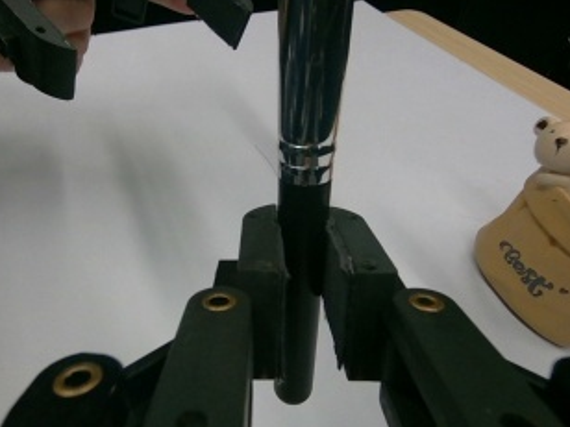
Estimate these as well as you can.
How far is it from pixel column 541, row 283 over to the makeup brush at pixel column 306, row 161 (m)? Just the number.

0.175

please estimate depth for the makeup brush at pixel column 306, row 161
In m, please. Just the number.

0.086

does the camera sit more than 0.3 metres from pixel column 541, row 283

no

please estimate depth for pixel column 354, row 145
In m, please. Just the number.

0.334

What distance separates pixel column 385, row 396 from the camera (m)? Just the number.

0.076

